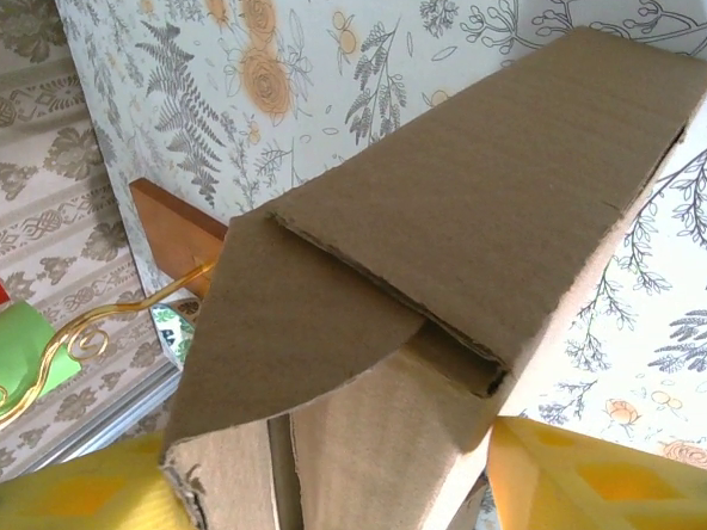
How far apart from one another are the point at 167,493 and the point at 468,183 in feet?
0.265

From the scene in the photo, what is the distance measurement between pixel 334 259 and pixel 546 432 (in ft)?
0.160

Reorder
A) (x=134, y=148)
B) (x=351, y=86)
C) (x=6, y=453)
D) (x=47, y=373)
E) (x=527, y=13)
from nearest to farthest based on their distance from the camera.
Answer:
(x=527, y=13)
(x=351, y=86)
(x=47, y=373)
(x=134, y=148)
(x=6, y=453)

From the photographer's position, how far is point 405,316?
78 millimetres

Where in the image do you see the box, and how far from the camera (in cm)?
[475,205], 9.5 cm

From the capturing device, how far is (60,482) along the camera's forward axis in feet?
0.225

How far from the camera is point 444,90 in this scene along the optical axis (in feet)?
0.737

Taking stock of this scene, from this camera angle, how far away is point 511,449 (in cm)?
8.2

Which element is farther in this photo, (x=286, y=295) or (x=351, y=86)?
(x=351, y=86)

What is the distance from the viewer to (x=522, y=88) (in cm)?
13.5

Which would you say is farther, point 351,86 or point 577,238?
point 351,86

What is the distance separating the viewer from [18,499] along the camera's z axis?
0.064m

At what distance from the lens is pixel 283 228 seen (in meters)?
0.093

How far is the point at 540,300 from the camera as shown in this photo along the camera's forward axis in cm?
7.9

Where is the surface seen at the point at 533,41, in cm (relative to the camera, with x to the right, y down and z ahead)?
(7.3, -9.1, 18.9)

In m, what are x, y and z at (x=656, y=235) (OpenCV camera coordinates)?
(0.129, -0.012, 0.199)

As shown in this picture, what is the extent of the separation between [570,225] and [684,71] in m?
0.103

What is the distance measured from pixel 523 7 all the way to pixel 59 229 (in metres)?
0.570
